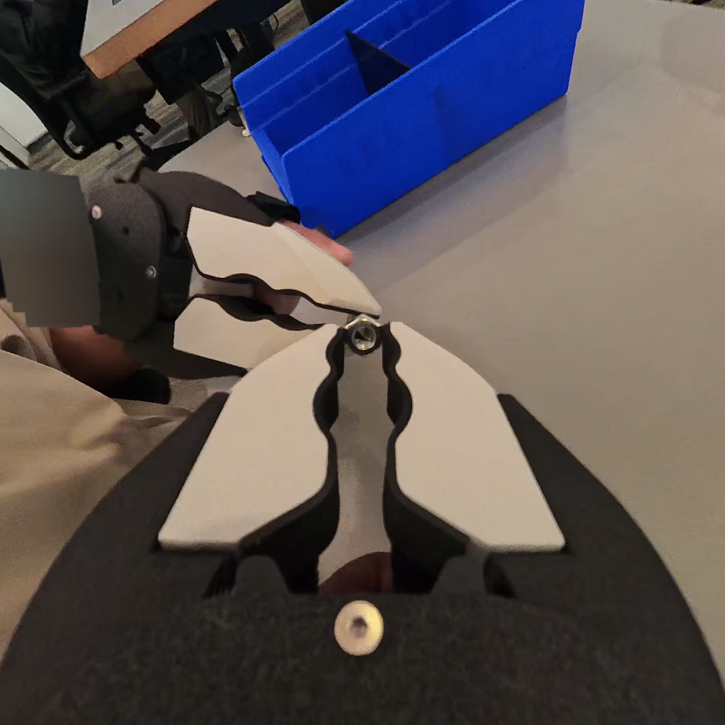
<question>Could you check which is nearer to the camera, point column 431, row 337 or point column 332, row 526? Reply in plain English.</question>
<answer>It's point column 332, row 526.</answer>
<question>Could you check which is nearer to the camera, point column 288, row 302 or point column 184, row 263? Reply in plain English.</question>
<answer>It's point column 184, row 263.</answer>
<question>Could you check which is nearer to the camera, point column 46, row 403 or point column 198, row 513? Reply in plain English.</question>
<answer>It's point column 198, row 513.</answer>
<question>Checking: how far is point column 589, row 47 from my camera right now? Reply in plain English.</question>
<answer>Somewhere near 39.1 cm.</answer>
<question>In the actual world, point column 288, row 302 is how far from point column 431, row 337? Reply in plain English.</question>
<answer>About 11.7 cm, straight-line.</answer>
